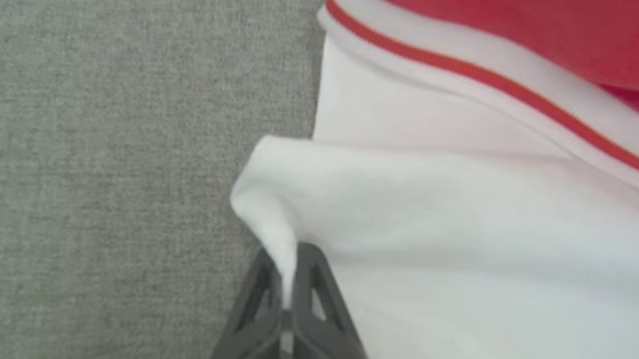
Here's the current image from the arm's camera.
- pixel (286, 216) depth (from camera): 0.099 m
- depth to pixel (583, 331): 0.105 m
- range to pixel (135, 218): 0.099 m
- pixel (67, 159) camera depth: 0.103 m
